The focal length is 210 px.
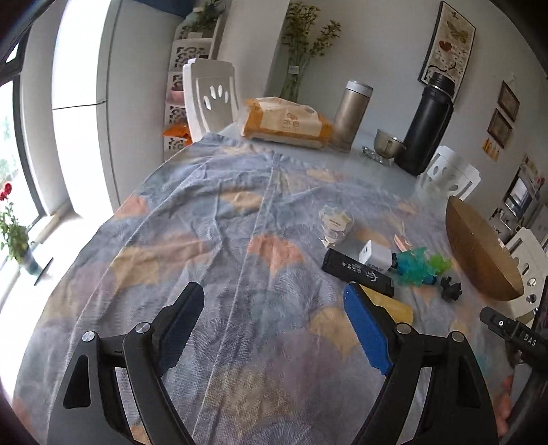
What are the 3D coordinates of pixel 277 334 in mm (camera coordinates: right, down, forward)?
(5, 76, 138)

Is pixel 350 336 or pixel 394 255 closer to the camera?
pixel 350 336

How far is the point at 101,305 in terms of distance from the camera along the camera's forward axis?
11.1 cm

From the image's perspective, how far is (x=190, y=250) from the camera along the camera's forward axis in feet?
0.574

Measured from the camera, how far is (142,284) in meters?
0.138

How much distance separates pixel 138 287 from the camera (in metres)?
0.135

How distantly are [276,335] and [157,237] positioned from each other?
0.135m

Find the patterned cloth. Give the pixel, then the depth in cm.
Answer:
(212,240), 19.0 cm

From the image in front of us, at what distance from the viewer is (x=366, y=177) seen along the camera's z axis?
16.34 inches

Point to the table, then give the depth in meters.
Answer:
(387, 171), 0.512 meters

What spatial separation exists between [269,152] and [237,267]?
0.255m

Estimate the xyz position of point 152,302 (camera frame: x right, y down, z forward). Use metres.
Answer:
(-0.088, 0.054, 0.130)

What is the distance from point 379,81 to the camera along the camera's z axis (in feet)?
2.431

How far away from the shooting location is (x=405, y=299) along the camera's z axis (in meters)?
0.190

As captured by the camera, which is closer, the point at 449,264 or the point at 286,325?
the point at 286,325

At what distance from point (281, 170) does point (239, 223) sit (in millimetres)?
145

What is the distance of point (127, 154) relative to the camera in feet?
2.586

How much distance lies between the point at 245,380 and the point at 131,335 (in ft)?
0.270

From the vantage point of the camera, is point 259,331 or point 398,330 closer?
point 398,330
